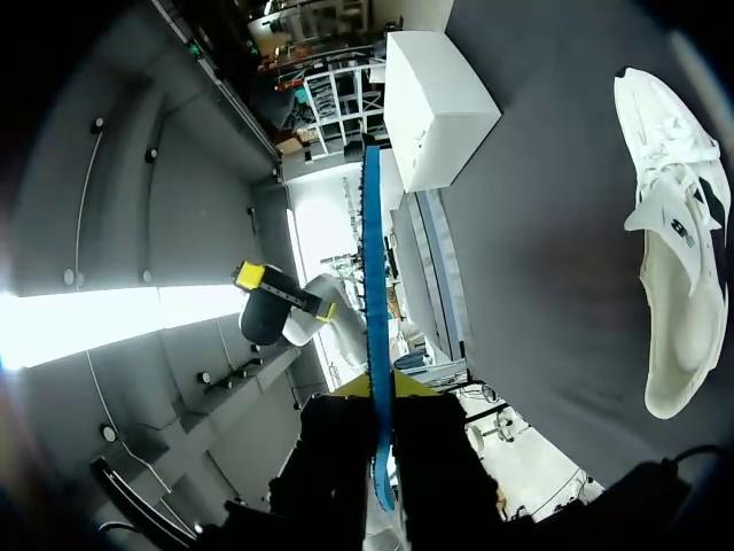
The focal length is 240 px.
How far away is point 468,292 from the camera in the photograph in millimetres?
766

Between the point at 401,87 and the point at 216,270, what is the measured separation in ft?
12.22

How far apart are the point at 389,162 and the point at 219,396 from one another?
9.619 ft

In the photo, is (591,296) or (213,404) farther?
(213,404)

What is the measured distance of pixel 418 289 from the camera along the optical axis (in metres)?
1.74

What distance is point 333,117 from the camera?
126.73 inches

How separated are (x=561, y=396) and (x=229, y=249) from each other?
4482 mm

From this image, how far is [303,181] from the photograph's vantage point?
4740 mm

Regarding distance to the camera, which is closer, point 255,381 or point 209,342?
point 209,342

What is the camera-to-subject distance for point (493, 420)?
2.30 metres

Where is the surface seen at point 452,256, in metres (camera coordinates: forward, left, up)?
(0.842, -0.246, 0.094)

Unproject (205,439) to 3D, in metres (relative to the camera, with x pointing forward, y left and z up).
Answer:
(1.445, 1.697, -1.489)

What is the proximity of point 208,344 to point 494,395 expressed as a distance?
10.982ft

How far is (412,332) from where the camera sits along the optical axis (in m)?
4.57

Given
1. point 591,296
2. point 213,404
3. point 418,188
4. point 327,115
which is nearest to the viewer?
point 591,296

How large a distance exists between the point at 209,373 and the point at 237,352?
2.757 feet

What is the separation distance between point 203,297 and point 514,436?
3355 mm

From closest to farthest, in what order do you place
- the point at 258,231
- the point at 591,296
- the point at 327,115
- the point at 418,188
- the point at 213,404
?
the point at 591,296
the point at 418,188
the point at 213,404
the point at 327,115
the point at 258,231

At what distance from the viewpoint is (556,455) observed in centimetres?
116.8

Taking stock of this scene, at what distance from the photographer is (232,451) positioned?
2100 mm

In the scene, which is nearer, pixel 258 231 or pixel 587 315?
pixel 587 315

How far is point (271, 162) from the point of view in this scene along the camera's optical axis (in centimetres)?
428.7

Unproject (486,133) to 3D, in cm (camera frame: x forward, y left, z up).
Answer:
(39.1, -20.9, 30.3)
